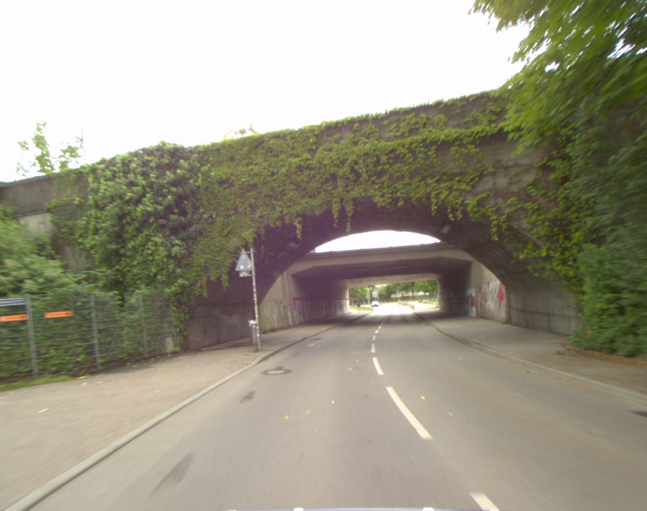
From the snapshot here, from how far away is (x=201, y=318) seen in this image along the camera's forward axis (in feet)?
52.9

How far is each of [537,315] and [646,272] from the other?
9.09 meters

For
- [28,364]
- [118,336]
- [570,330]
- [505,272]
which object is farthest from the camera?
[505,272]

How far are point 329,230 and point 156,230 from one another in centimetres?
790

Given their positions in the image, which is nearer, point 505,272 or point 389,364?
point 389,364

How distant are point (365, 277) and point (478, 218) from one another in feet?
104

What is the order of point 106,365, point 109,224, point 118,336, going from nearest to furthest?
1. point 106,365
2. point 118,336
3. point 109,224

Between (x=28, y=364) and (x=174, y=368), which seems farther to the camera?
(x=174, y=368)

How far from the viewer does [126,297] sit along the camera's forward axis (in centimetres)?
1463

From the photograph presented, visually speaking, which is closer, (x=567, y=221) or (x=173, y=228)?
(x=567, y=221)

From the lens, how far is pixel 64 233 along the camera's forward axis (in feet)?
50.8

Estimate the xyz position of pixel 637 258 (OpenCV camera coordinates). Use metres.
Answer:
(6.47, 0.14, 8.51)

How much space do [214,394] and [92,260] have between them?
432 inches

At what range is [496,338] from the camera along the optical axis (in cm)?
1615

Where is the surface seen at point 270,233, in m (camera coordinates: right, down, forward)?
(-2.15, -0.81, 15.21)

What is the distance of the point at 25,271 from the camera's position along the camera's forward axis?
34.8 ft

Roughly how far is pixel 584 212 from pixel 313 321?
28.0 meters

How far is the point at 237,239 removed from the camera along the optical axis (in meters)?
14.6

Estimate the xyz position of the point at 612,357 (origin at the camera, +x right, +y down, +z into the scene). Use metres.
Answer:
(6.86, 2.48, 9.38)

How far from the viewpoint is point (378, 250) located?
3012cm

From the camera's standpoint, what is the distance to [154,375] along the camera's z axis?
9999 millimetres

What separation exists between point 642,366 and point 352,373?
6242mm

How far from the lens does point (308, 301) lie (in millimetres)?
35447
